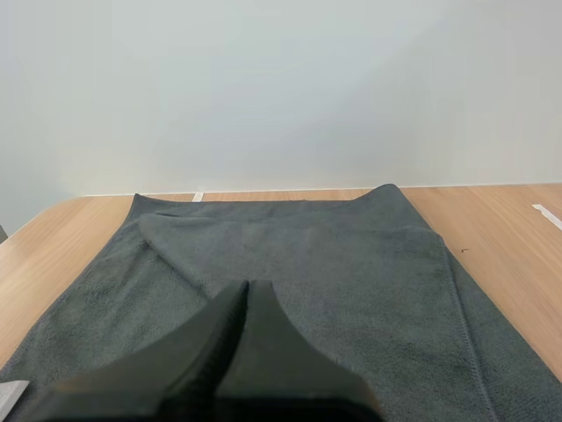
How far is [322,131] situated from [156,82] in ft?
0.717

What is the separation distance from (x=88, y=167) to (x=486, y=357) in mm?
520

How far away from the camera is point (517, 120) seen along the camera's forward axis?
0.438 metres

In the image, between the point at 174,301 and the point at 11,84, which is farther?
the point at 11,84

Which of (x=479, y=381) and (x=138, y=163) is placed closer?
(x=479, y=381)

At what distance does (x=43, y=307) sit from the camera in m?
0.317

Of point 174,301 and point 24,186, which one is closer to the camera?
point 174,301

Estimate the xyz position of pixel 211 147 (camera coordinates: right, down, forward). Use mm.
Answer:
(-102, -81, 469)

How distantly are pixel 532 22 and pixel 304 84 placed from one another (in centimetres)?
26.3

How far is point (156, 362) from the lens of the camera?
6.2cm

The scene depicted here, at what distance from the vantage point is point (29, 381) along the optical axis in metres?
0.248

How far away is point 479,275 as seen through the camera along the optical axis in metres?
0.328

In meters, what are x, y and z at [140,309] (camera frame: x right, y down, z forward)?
(-0.130, 0.093, 0.305)

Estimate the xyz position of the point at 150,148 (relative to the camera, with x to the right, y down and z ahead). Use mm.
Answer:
(-186, -80, 471)

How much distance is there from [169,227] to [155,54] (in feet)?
0.682

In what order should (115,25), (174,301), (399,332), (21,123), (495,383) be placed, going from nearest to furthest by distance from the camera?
1. (495,383)
2. (399,332)
3. (174,301)
4. (115,25)
5. (21,123)

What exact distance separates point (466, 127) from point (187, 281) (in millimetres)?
392

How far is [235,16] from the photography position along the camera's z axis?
384 mm

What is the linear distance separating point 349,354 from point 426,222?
199mm

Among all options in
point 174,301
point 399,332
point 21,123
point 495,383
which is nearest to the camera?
point 495,383

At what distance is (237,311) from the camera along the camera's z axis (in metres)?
0.095

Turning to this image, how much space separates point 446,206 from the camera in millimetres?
441

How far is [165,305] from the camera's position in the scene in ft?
1.014
